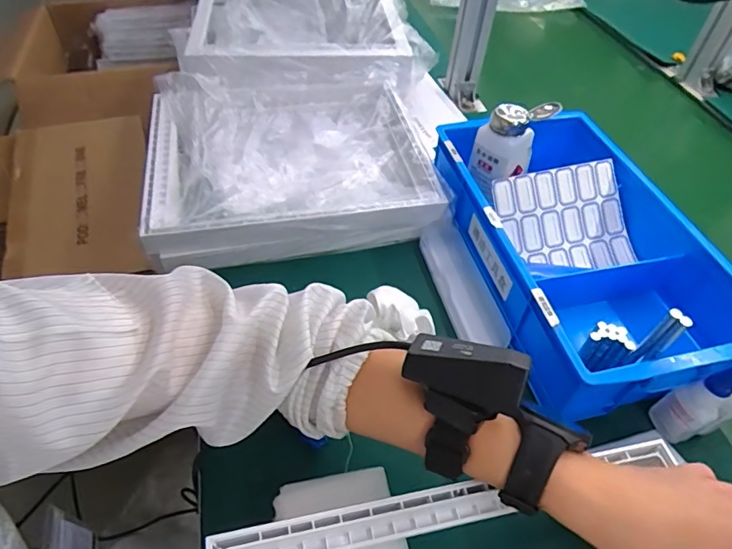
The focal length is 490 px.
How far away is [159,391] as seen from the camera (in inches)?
11.02

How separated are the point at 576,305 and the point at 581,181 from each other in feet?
0.461

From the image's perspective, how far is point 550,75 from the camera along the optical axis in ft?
3.689

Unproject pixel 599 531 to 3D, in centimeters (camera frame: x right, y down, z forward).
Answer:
(13.0, 14.3, 27.1)

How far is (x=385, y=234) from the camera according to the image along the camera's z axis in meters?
0.555

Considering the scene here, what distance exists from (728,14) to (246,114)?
784mm

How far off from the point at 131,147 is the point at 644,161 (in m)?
1.056

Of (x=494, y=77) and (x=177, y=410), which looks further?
(x=494, y=77)

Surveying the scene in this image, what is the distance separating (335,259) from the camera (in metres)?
0.556

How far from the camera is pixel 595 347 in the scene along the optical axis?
425 mm

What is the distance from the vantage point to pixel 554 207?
0.532m

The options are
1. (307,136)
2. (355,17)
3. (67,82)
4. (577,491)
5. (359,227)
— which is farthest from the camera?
(67,82)

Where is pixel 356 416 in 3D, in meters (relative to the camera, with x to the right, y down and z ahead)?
(-0.007, 0.095, 0.326)

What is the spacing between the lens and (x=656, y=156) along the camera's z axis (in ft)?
3.306

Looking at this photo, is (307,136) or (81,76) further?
(81,76)

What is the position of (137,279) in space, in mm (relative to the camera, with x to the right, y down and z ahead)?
(-142, 3, 303)

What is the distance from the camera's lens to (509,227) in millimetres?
530

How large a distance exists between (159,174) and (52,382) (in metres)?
0.396

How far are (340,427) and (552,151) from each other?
1.524 feet

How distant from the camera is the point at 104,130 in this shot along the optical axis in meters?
0.905

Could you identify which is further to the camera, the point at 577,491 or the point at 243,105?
the point at 243,105

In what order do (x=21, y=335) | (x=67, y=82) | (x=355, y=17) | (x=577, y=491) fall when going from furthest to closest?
(x=67, y=82), (x=355, y=17), (x=577, y=491), (x=21, y=335)

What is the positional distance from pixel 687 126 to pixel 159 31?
1.271 meters
